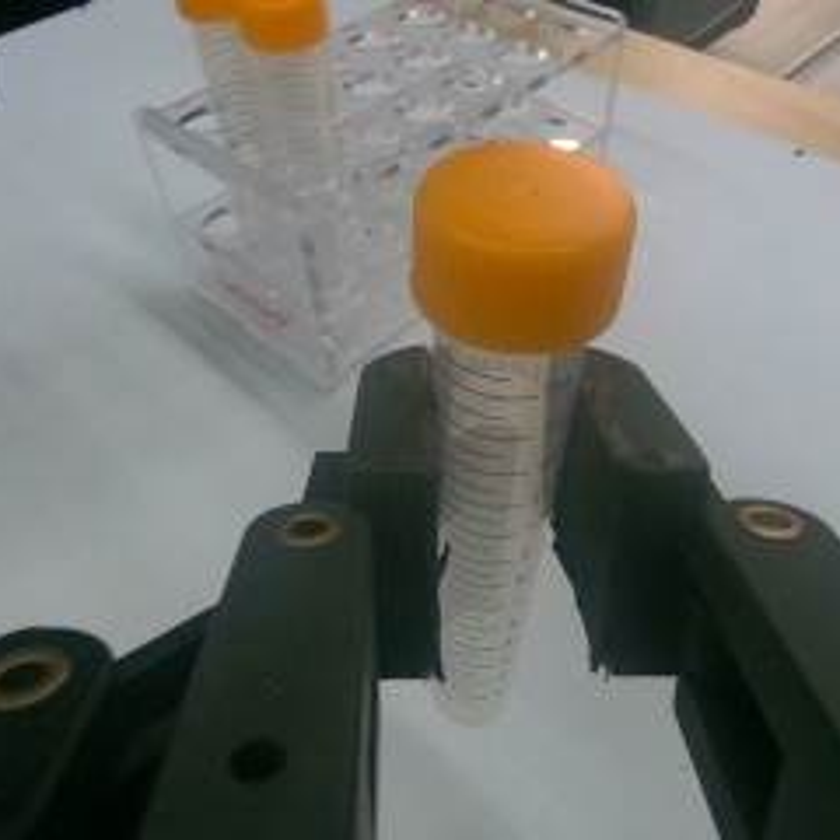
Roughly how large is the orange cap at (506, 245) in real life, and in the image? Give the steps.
True size ≈ 1.9 cm
Endpoints: (416, 241), (633, 252)
Apparent size = √((633 − 416)² + (252 − 241)²) = 217 px
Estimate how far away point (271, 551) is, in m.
0.07
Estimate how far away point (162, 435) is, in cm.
24.6
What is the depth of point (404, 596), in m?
0.07
